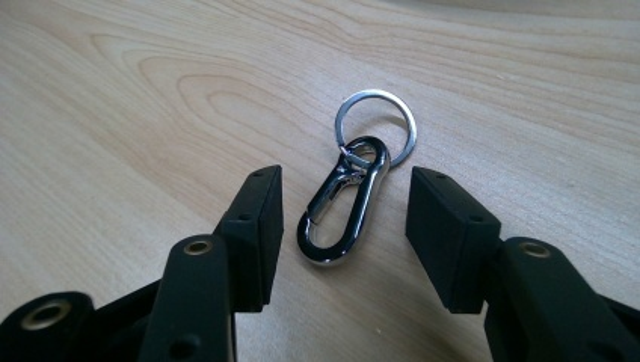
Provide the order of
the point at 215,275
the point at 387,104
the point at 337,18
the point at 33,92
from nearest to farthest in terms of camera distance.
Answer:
the point at 215,275, the point at 387,104, the point at 337,18, the point at 33,92

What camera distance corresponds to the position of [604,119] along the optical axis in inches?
4.34

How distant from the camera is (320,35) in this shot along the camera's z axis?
0.150m

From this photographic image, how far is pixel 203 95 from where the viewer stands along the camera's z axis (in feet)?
0.497

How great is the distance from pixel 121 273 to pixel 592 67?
19.2cm

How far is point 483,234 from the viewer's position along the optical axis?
0.226 feet

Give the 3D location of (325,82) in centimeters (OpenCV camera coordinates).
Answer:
(0.3, -4.3, 14.0)

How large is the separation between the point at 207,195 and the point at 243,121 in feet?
0.115

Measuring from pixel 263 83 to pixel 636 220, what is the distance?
141 mm

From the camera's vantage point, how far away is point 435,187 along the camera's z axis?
0.275 feet

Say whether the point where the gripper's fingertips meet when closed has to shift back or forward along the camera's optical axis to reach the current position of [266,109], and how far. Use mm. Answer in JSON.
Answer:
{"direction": "forward", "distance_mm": 29}

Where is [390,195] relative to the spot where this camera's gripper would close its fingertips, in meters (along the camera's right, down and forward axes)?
(0.016, -0.003, 0.004)

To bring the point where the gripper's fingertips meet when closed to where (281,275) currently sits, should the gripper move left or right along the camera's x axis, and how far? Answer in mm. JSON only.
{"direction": "left", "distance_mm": 22}

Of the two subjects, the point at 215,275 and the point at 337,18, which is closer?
the point at 215,275

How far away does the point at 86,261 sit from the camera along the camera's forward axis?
0.434ft

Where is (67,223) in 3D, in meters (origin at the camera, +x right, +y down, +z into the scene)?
(-0.109, 0.018, 0.141)

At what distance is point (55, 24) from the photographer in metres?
0.197

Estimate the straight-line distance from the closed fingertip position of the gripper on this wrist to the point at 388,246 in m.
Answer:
0.020

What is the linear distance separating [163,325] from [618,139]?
0.140 metres

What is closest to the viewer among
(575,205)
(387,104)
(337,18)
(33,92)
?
(575,205)

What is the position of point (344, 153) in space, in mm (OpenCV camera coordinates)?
(10, -11, 121)

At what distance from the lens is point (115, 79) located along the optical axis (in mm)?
168

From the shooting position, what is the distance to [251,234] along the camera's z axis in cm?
7.2

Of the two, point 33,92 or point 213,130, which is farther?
point 33,92

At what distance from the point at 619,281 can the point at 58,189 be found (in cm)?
21.5

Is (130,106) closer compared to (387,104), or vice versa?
(387,104)
